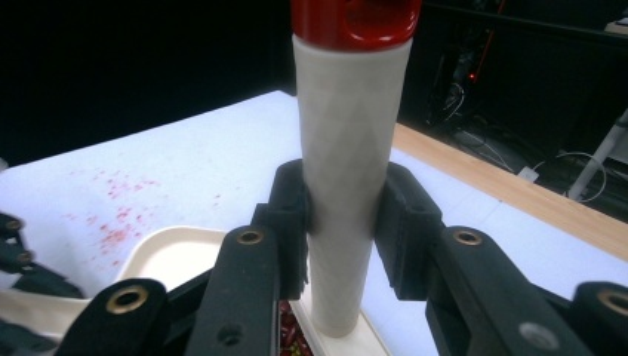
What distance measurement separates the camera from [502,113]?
1.678 metres

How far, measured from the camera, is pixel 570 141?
1413 mm

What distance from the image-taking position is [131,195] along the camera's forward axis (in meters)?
0.335

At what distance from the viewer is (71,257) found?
0.268 meters

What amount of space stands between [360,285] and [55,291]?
208mm

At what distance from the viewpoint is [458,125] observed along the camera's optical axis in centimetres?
185.3

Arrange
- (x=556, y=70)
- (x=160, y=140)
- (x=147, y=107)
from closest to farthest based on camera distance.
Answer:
(x=160, y=140) < (x=147, y=107) < (x=556, y=70)

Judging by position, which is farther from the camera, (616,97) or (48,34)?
(616,97)

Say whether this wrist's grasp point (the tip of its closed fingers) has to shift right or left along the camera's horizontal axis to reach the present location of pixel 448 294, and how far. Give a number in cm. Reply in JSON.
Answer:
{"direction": "right", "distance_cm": 2.0}

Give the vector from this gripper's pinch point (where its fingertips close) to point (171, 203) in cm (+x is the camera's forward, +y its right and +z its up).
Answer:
(21.4, -15.4, -2.0)

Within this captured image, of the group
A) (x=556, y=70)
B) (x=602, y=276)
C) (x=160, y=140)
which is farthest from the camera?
(x=556, y=70)

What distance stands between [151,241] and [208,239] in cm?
4.3

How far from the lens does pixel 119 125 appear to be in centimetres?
103.9

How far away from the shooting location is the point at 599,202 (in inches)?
56.04

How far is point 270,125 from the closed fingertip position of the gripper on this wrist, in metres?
0.374

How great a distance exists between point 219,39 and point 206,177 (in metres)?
0.953

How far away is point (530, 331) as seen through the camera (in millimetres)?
47

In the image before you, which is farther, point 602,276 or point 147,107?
point 147,107

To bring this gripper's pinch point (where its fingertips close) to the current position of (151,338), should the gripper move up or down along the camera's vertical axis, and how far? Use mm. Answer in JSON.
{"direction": "down", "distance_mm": 20}

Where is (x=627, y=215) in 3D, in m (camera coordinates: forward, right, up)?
(1.345, 1.317, -0.160)

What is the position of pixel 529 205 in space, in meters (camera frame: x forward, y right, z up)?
(0.373, 0.252, -0.032)

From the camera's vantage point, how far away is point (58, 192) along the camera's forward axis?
1.102 ft

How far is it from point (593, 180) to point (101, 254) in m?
1.695

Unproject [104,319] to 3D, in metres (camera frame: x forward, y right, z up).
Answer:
(0.052, -0.034, -0.023)

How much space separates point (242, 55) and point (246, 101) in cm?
80.7

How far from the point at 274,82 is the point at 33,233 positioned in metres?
1.219

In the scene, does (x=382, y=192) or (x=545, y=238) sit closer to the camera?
(x=382, y=192)
